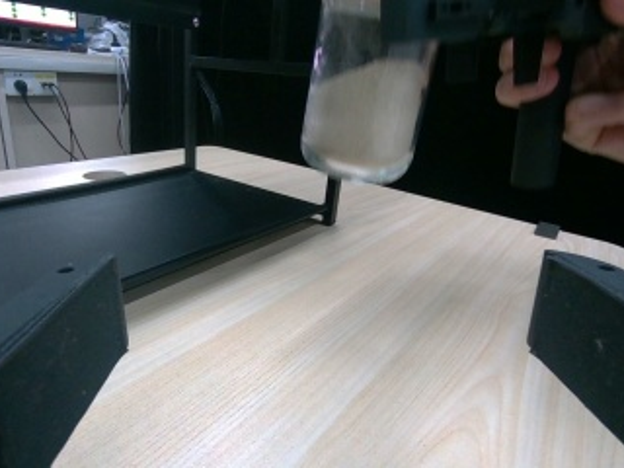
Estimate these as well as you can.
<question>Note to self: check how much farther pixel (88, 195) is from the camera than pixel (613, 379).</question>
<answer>around 12.9 inches</answer>
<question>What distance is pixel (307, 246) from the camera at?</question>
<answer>around 14.0 inches</answer>
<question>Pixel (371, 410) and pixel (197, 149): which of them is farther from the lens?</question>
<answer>pixel (197, 149)</answer>
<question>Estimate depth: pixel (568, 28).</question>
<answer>around 8.5 inches</answer>
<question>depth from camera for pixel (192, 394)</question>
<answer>around 7.4 inches</answer>
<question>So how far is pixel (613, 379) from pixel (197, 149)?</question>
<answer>around 26.1 inches</answer>
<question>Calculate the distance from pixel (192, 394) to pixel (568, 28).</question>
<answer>around 10.0 inches</answer>
